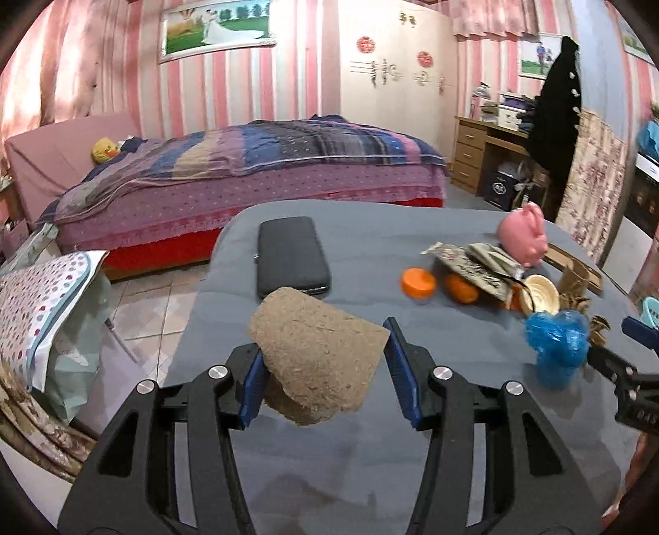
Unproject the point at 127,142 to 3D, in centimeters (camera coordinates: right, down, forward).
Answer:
(-179.2, -106.1, 153.3)

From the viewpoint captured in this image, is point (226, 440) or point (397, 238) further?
point (397, 238)

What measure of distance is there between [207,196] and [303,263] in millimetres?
841

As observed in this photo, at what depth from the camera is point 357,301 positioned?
263 millimetres

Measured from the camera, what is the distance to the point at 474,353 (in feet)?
0.66

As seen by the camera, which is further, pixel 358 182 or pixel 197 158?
pixel 358 182

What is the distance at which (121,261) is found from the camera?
3.033 feet

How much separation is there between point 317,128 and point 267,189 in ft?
1.96

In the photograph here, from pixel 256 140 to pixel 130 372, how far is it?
1.09 meters

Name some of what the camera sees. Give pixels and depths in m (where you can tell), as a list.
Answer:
- whole orange (462, 288): 0.252 m
- black phone (291, 256): 0.304 m
- dotted cushion (39, 296)
- orange cap (418, 282): 0.271 m

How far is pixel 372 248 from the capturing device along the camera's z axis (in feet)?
1.12

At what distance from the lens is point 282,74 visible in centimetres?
225.9

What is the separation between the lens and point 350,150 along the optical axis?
41.75 inches

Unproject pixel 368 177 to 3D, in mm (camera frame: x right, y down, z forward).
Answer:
(182, -393, 1125)

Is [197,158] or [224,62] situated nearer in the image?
[197,158]

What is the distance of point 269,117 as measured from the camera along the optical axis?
2.52m

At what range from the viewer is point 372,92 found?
2.15 metres

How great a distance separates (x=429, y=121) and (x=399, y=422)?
123.06 inches
